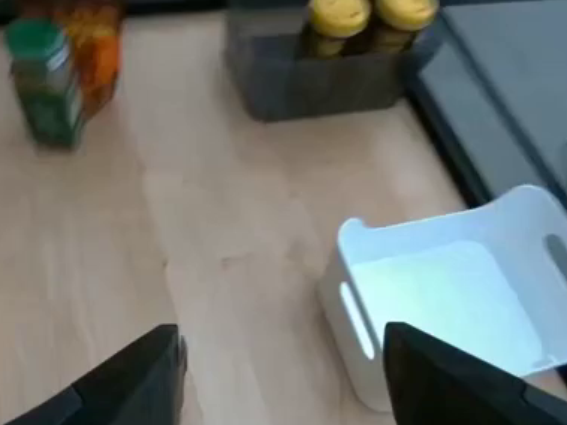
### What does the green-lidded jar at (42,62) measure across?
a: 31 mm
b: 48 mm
b

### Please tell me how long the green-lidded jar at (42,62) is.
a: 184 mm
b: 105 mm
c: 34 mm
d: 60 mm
b

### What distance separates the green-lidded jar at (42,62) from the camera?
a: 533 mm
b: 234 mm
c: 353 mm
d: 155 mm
c

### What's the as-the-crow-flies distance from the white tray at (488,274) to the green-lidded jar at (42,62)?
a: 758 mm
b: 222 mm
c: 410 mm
c

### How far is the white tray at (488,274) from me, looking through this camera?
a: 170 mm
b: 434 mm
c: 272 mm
b

